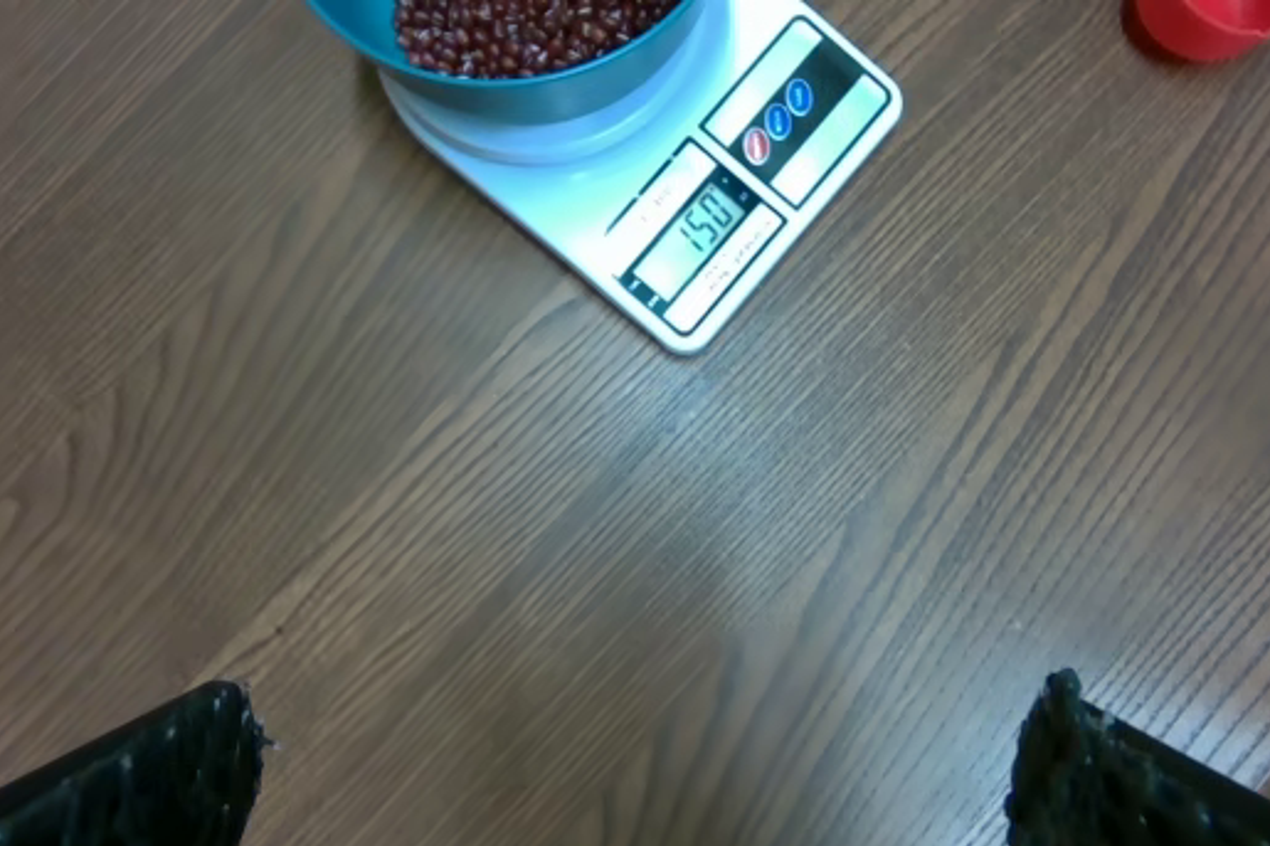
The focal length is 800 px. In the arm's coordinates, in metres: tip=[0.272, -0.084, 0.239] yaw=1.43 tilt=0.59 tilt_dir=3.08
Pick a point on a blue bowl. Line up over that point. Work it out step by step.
Blue bowl: at (556, 97)
Going straight down, the gripper lands at: (677, 600)
Gap right in the image ≈ -0.043 m
Gap up in the image ≈ 0.178 m
Image right, in the arm's axes = (cos(yaw), sin(yaw)) = (cos(1.43), sin(1.43)) = (0.140, 0.990)
Image up, in the arm's axes = (-sin(yaw), cos(yaw)) = (-0.990, 0.140)
Move = gap right · image right + gap up · image up = -0.043 · (0.140, 0.990) + 0.178 · (-0.990, 0.140) = (-0.182, -0.018) m
Target = tip + move = (0.272, -0.084) + (-0.182, -0.018) = (0.090, -0.102) m
Distance to move = √((-0.182)² + (-0.018)²) = 0.183 m
Already lined up (within 0.02 m)? 0.183 ≥ 0.02, so no
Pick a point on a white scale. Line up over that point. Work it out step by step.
White scale: at (671, 188)
Going straight down, the gripper lands at: (677, 600)
Gap right in the image ≈ -0.004 m
Gap up in the image ≈ 0.172 m
Image right, in the arm's axes = (cos(yaw), sin(yaw)) = (cos(1.43), sin(1.43)) = (0.140, 0.990)
Image up, in the arm's axes = (-sin(yaw), cos(yaw)) = (-0.990, 0.140)
Move = gap right · image right + gap up · image up = -0.004 · (0.140, 0.990) + 0.172 · (-0.990, 0.140) = (-0.171, 0.020) m
Target = tip + move = (0.272, -0.084) + (-0.171, 0.020) = (0.101, -0.064) m
Distance to move = √((-0.171)² + 0.020²) = 0.172 m
Already lined up (within 0.02 m)? 0.172 ≥ 0.02, so no
